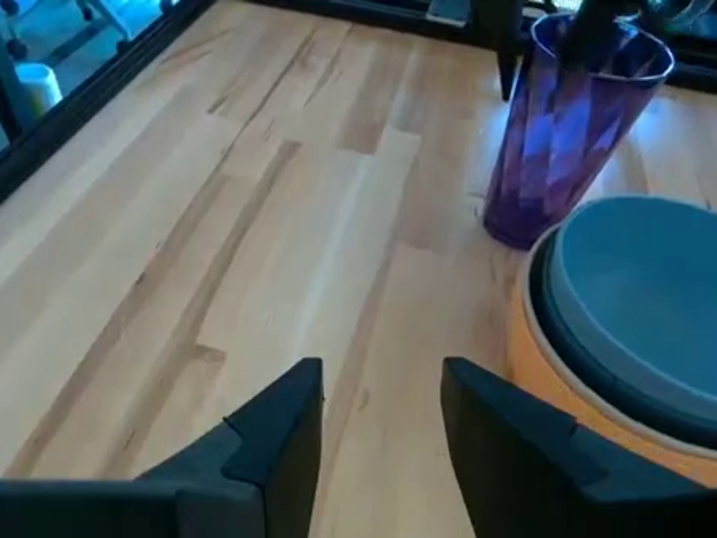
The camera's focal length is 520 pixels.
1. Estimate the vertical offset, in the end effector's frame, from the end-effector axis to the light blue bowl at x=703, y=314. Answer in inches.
2.6 down
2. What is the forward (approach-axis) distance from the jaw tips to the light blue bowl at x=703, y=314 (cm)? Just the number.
20.2
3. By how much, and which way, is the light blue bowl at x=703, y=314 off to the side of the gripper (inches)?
8.6 right
